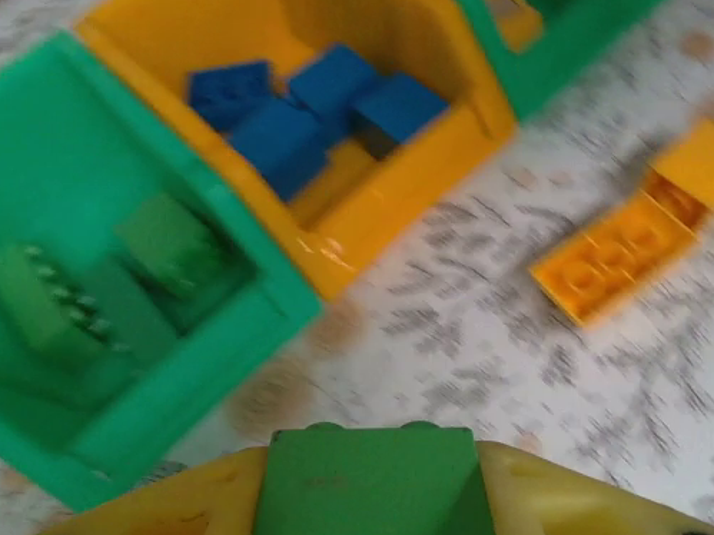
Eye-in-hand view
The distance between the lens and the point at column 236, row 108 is 30 centimeters.
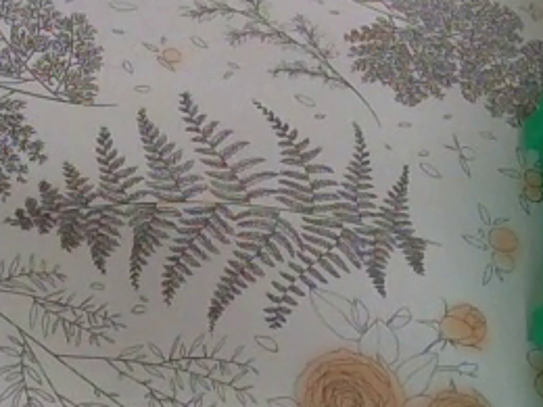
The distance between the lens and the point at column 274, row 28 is 36 centimeters.
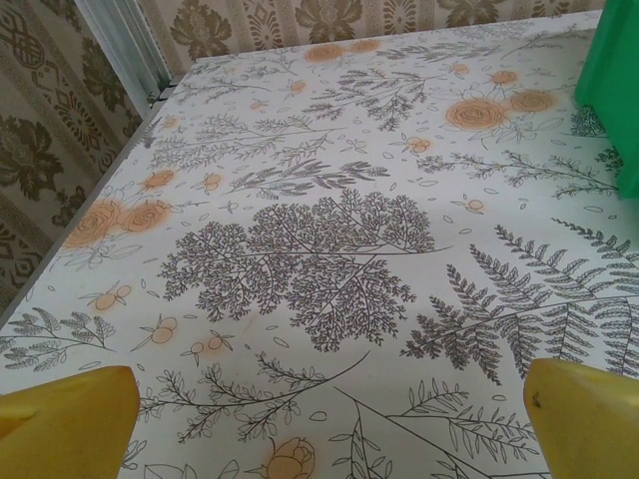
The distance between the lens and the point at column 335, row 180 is 26 centimeters.
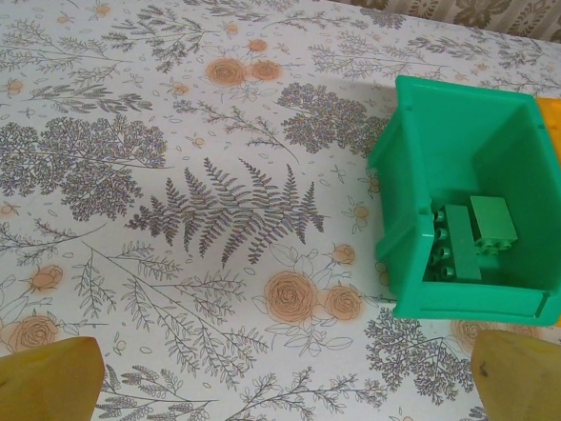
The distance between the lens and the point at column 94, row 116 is 33 centimeters.
